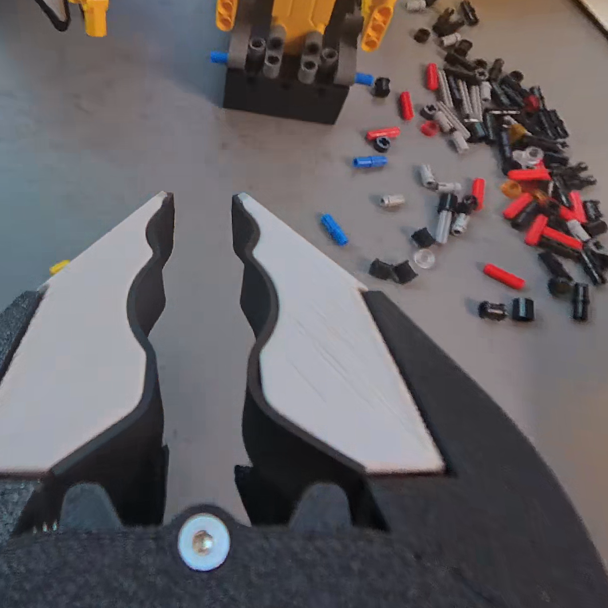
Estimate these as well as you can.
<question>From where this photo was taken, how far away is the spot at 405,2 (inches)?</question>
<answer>10.4 in</answer>
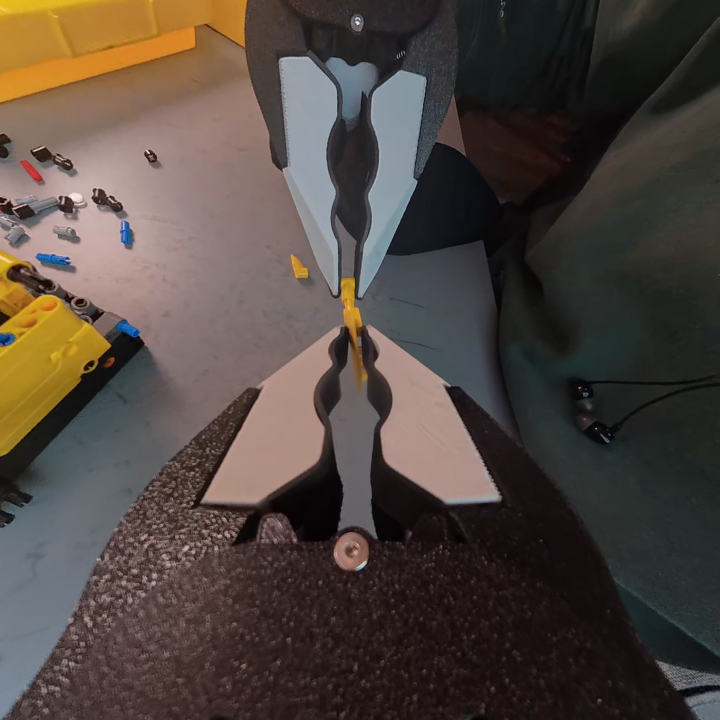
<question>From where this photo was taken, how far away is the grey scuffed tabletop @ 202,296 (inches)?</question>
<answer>8.0 in</answer>
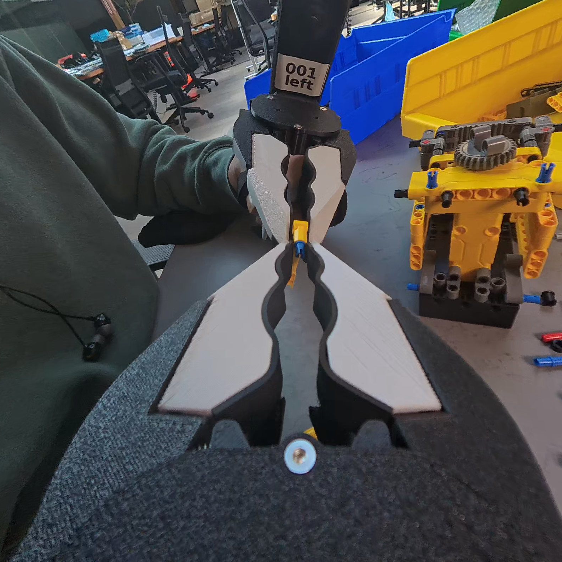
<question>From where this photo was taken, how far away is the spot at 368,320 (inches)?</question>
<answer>3.4 in</answer>
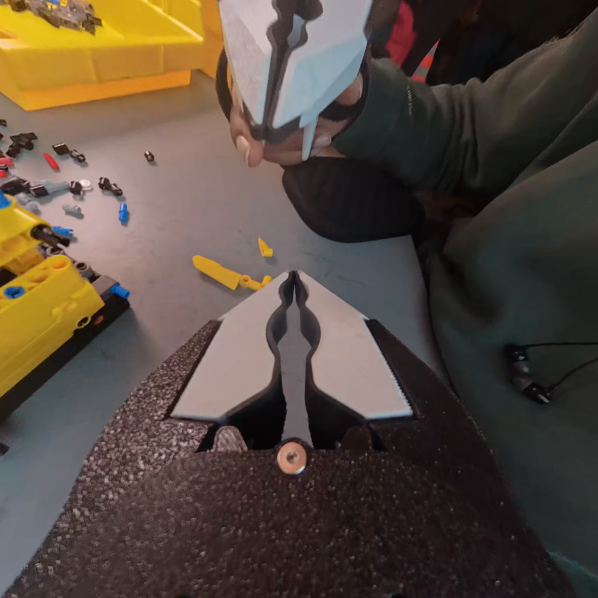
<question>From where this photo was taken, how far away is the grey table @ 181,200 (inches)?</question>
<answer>9.0 in</answer>
